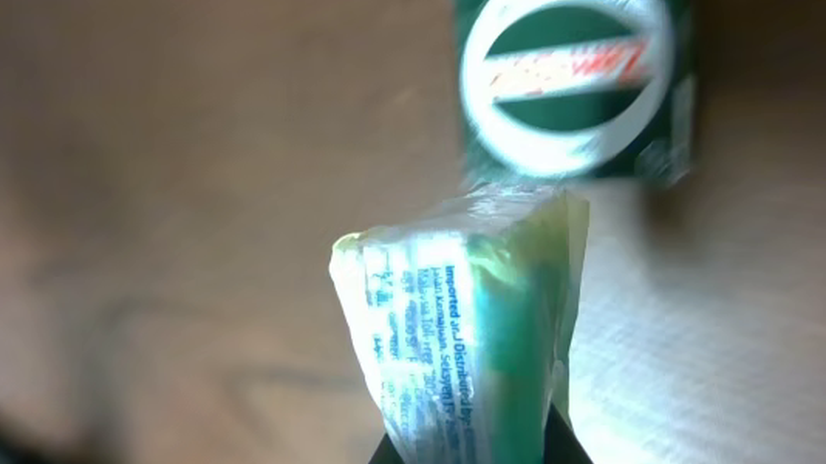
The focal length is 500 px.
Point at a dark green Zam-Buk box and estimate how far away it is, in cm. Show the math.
Position in the image: (576, 51)
Endpoints: (460, 81), (695, 81)
Apparent span = 695 − 460 = 235 px
True span ≈ 6.4 cm
Depth = focal length × true span / apparent span = 500 × 6.4 / 235 = 13.6 cm
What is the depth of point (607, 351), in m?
0.173
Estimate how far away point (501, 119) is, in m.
0.146
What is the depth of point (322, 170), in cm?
21.1
